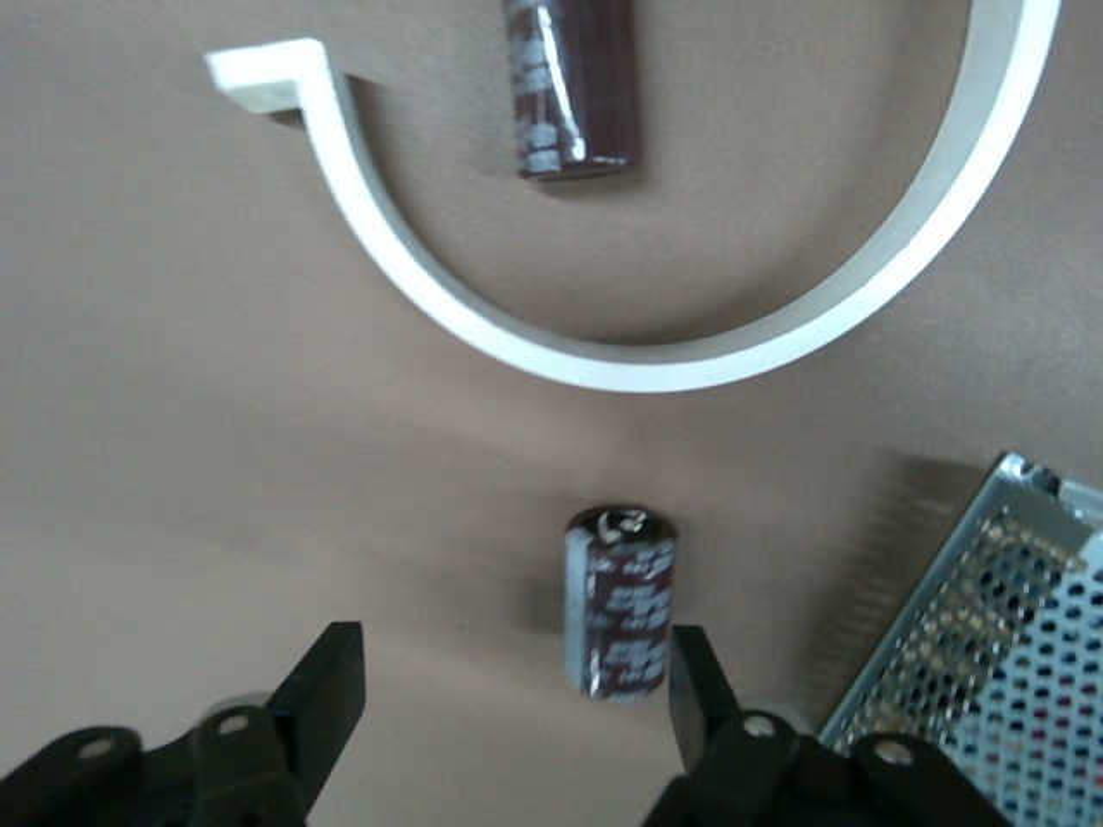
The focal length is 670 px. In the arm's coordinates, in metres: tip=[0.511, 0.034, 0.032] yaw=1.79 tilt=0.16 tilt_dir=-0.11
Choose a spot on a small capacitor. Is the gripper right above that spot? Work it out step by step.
Small capacitor: at (621, 600)
Going straight down, the gripper lands at: (530, 590)
Error right in the picture ≈ 0.027 m
Error up in the picture ≈ 0.011 m
Picture right, in the arm's axes = (cos(yaw), sin(yaw)) = (cos(1.79), sin(1.79)) = (-0.217, 0.976)
Picture up, in the arm's axes = (-sin(yaw), cos(yaw)) = (-0.976, -0.217)
Move = error right × picture right + error up × picture up = 0.027 × (-0.217, 0.976) + 0.011 × (-0.976, -0.217) = (-0.017, 0.024) m
Target = tip + move = (0.511, 0.034) + (-0.017, 0.024) = (0.494, 0.058) m
Length of the move = √((-0.017)² + 0.024²) = 0.029 m
Lined up (within 0.02 m)? 0.029 ≥ 0.02, so no
